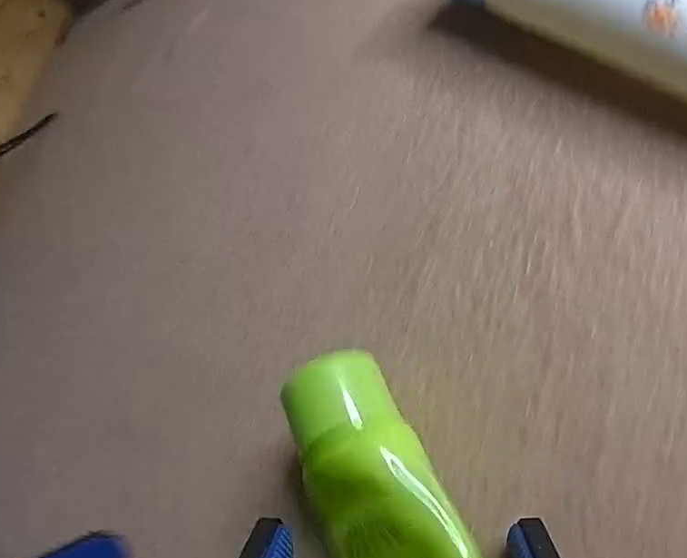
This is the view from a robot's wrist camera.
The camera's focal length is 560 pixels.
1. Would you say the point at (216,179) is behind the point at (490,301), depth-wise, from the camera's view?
yes
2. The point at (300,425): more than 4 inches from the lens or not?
yes
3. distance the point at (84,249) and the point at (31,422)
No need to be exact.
4 inches
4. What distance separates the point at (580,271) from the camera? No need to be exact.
5 inches
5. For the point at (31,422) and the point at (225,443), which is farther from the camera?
the point at (31,422)
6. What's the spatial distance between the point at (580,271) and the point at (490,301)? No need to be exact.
1 inch
